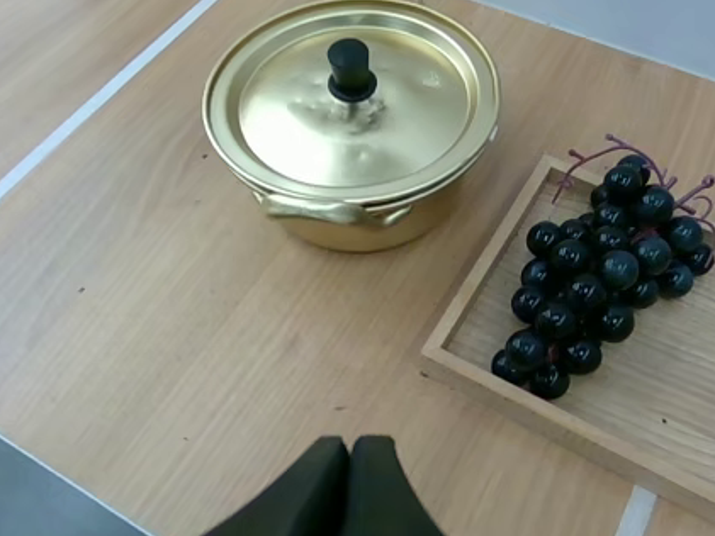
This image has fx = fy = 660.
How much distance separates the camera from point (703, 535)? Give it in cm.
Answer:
From where the picture was taken, point (703, 535) is about 30.3 cm away.
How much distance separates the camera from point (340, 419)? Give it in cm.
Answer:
From where the picture was taken, point (340, 419) is about 35.8 cm away.
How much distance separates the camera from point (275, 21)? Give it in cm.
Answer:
From where the picture was taken, point (275, 21) is about 42.7 cm away.
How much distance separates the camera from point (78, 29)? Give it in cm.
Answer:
From where the picture was taken, point (78, 29) is about 56.0 cm away.
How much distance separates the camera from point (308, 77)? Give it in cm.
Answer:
From where the picture was taken, point (308, 77) is about 39.4 cm away.
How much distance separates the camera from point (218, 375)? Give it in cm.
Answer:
From where the picture was taken, point (218, 375) is about 37.9 cm away.
